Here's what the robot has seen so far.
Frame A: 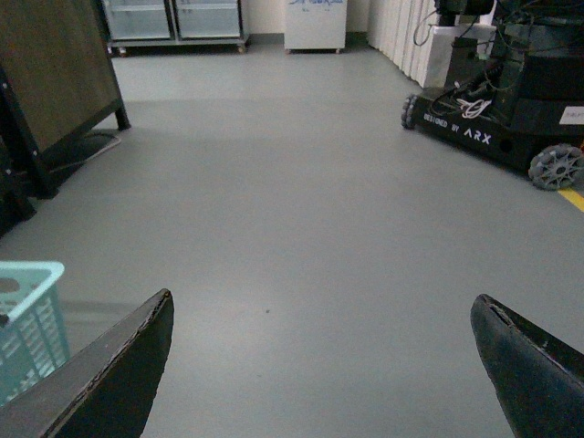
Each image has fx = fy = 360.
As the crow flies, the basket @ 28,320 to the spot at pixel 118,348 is 540 millimetres.
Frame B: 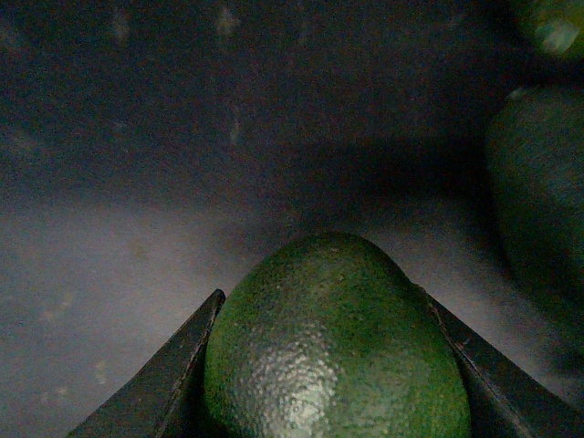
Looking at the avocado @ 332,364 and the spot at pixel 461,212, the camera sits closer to the avocado @ 332,364.
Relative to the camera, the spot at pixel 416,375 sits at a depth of 63 millimetres.
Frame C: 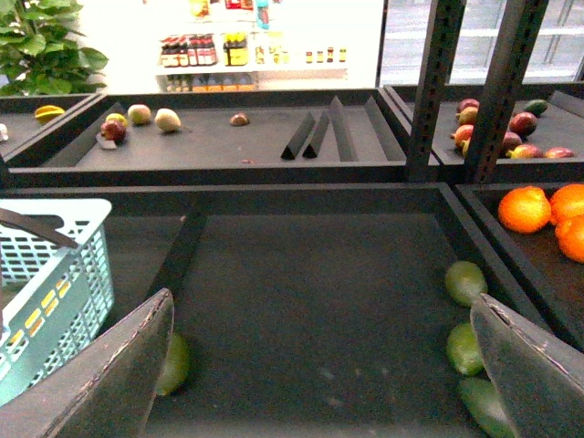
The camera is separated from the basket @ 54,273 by 436 millimetres.
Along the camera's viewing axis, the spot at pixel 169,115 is 1358 millimetres out.
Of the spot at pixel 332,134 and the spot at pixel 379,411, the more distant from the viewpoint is the spot at pixel 332,134.
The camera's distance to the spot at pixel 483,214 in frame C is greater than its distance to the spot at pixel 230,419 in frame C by 276 millimetres.
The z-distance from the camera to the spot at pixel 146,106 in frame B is 134 millimetres.
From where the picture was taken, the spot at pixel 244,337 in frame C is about 577 millimetres away.
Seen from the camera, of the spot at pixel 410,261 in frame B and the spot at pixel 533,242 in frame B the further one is the spot at pixel 410,261 in frame B.
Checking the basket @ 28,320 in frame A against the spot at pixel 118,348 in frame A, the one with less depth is the spot at pixel 118,348 in frame A.
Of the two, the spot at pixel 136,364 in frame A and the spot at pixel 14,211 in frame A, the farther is the spot at pixel 14,211 in frame A.
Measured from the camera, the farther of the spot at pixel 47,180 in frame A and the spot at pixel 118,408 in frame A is the spot at pixel 47,180 in frame A.
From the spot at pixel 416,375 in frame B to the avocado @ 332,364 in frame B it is 15 millimetres.
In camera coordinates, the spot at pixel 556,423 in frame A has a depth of 73 millimetres.
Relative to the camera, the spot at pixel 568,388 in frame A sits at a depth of 69 millimetres.
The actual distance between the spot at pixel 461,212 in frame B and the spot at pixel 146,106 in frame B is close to 123 millimetres.
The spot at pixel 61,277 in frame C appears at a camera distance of 455 millimetres.
